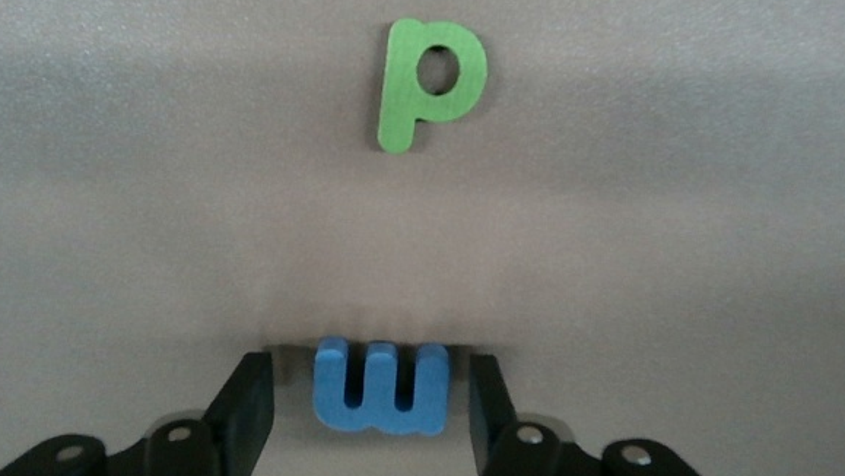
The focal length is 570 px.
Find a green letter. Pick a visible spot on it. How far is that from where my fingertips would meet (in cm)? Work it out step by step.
Where the fingertips would meet: at (368, 402), depth: about 16.4 cm
Green letter: at (407, 102), depth: about 13.4 cm
Forward = object depth - fingertip depth = 13.4 - 16.4 = -3.0 cm
Right of the fingertips: about 1.1 cm
Down from the fingertips: about -8.3 cm
Straight-line distance = sqrt(forward^2 + right^2 + down^2) = sqrt((-3.0)^2 + 1.1^2 + (-8.3)^2) = 8.9 cm
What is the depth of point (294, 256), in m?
0.148
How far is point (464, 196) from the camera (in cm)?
14.5
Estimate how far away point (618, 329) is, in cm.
15.2
